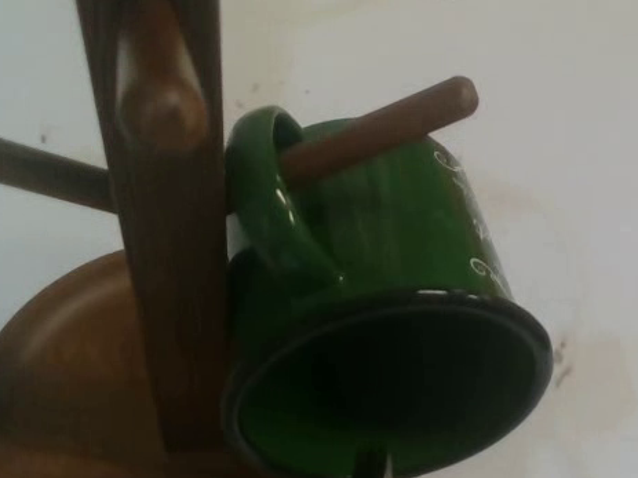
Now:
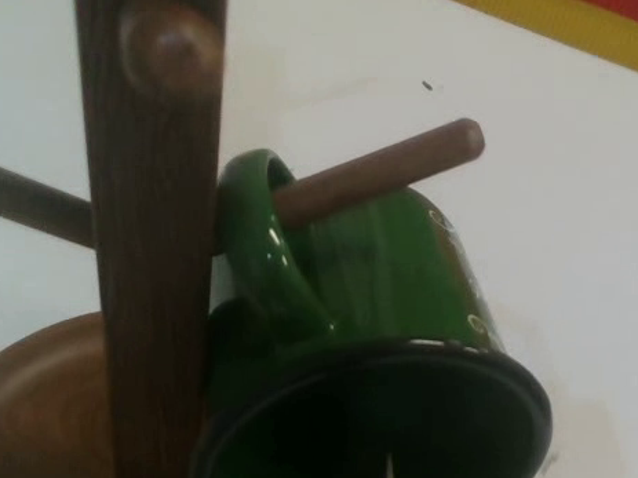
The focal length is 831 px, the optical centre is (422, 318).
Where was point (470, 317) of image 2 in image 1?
[472, 261]
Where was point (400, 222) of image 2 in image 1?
[405, 168]
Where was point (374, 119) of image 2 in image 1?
[389, 33]
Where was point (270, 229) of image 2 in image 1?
[277, 189]
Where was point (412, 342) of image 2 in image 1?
[416, 292]
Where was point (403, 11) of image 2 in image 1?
out of view
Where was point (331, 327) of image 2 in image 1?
[340, 278]
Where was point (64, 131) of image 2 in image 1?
[83, 62]
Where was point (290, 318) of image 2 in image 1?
[301, 274]
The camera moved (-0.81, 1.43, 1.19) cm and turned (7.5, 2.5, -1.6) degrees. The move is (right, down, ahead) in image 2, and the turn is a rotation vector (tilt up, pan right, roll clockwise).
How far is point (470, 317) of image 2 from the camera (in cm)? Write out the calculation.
In image 1: (472, 261)
Lens distortion: small
Without the rotation = (472, 261) rotated by (-7.5, -2.5, 1.6) degrees = (436, 371)
Parallax in y = 371 - 317 = 54 px
Pixels from centre = 371 - 318 = 53 px
Depth = (focal length × move down - pixels from centre × move ahead) / parallax = (831 × 1.43 - 53 × 1.19) / 54 = (1188.33 - 63.07) / 54 = 1125.26 / 54 = 20.8 cm
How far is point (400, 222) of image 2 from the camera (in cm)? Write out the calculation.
In image 1: (405, 168)
Lens distortion: small
Without the rotation = (405, 168) rotated by (-7.5, -2.5, 1.6) degrees = (372, 277)
Parallax in y = 277 - 222 = 55 px
Pixels from centre = 277 - 318 = -41 px
Depth = (focal length × move down - pixels from centre × move ahead) / parallax = (831 × 1.43 - (-41) × 1.19) / 55 = (1188.33 - (-48.79)) / 55 = 1237.12 / 55 = 22.5 cm
